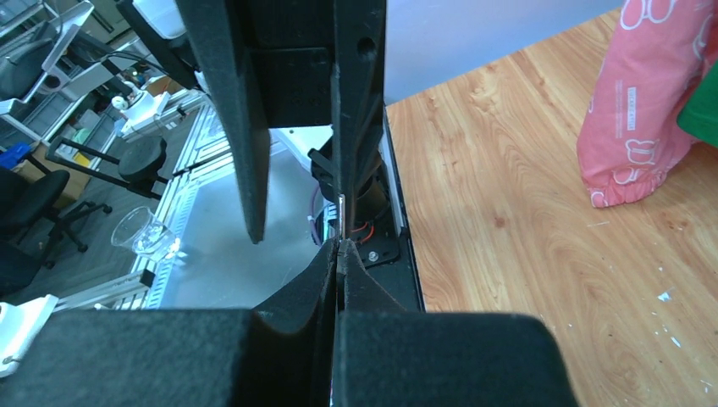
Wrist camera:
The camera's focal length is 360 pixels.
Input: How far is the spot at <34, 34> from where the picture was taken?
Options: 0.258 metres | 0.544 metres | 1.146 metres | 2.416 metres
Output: 0.544 metres
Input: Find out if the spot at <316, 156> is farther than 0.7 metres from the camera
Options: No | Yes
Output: No
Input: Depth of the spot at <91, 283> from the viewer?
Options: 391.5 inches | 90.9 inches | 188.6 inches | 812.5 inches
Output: 90.9 inches
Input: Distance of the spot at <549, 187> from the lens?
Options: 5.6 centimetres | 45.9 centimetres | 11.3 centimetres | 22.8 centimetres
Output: 45.9 centimetres
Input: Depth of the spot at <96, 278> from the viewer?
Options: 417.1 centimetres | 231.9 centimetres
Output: 231.9 centimetres
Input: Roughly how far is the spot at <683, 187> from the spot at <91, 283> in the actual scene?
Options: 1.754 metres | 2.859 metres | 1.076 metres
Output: 2.859 metres
